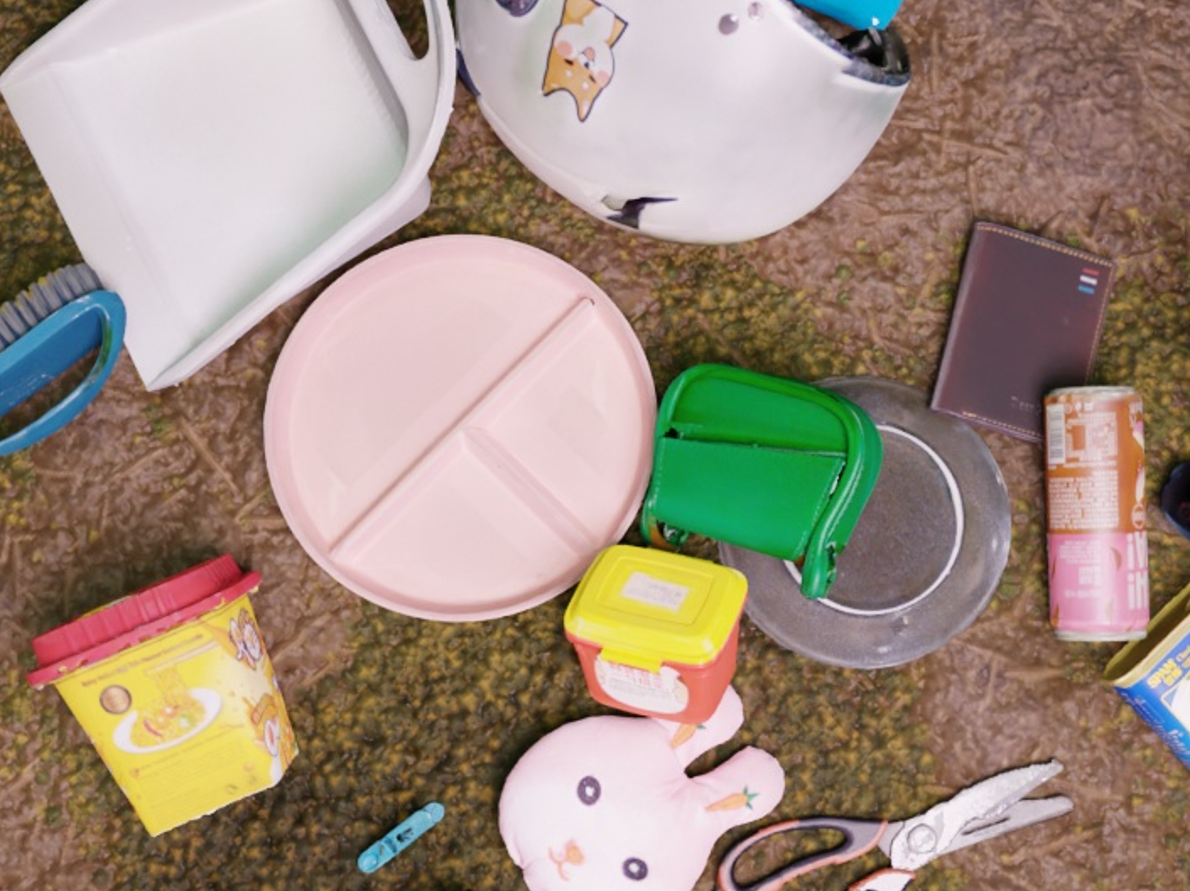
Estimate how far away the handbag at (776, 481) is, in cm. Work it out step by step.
Edges: (656, 420), (871, 494)
Real span ≈ 13.1 cm
Span in the image = √((871 − 656)² + (494 − 420)²) = 227 px
Focal length ≈ 1550 px
Distance = focal length × real span ÷ span in the image = 1550 × 13.1 ÷ 227 = 89.4 cm
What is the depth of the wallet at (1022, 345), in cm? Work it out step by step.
Edges: (1047, 238), (1001, 432)
Real span ≈ 12.1 cm
Span in the image = √((1047 − 1001)² + (432 − 238)²) = 199 px
Distance = focal length × real span ÷ span in the image = 1550 × 12.1 ÷ 199 = 94.2 cm
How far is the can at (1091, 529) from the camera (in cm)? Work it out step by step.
Edges: (1093, 386), (1101, 640)
Real span ≈ 15.0 cm
Span in the image = √((1101 − 1093)² + (640 − 386)²) = 254 px
Distance = focal length × real span ÷ span in the image = 1550 × 15.0 ÷ 254 = 91.5 cm
